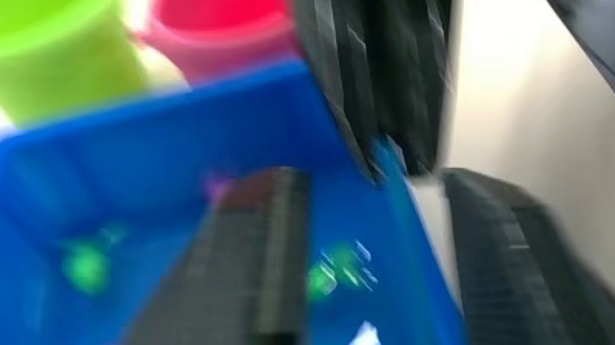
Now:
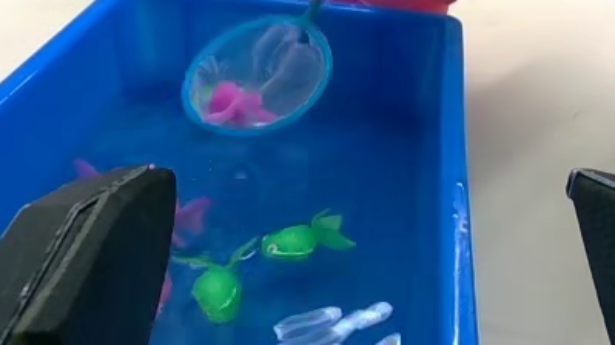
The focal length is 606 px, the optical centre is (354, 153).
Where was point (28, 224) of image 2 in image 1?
on the gripper
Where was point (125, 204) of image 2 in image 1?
on the gripper
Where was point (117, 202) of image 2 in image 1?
on the gripper
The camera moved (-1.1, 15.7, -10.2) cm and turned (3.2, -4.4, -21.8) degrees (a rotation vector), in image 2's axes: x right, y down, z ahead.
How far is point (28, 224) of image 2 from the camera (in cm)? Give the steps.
Match in image 1: it moves with the camera, so can't triangulate
Depth ≈ 6.6 cm
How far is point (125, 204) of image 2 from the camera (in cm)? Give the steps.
Match in image 1: it moves with the camera, so can't triangulate
Depth ≈ 7.3 cm
